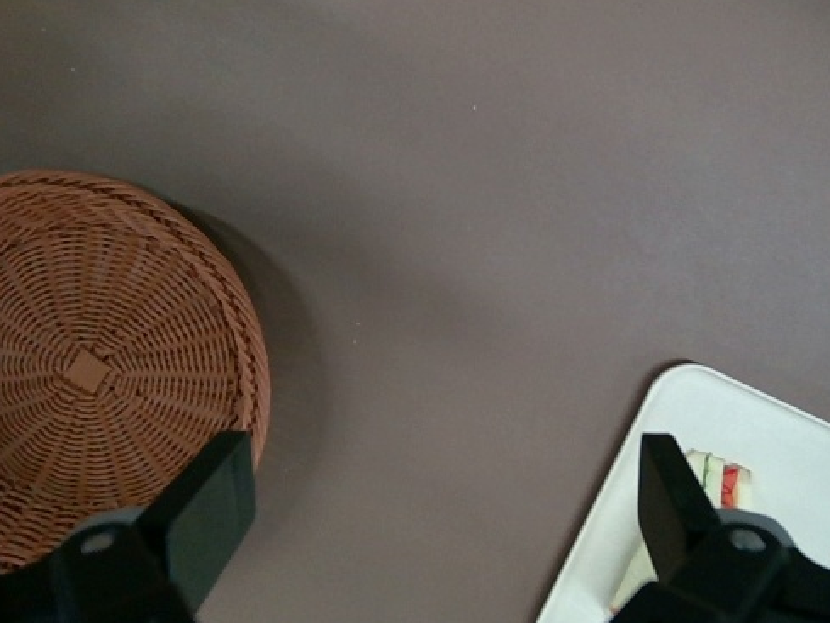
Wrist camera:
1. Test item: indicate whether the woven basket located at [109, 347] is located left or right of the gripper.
left
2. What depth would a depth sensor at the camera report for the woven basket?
48.2 centimeters
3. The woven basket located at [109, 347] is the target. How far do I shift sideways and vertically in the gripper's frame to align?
left: 27.4 centimeters, then down: 8.6 centimeters
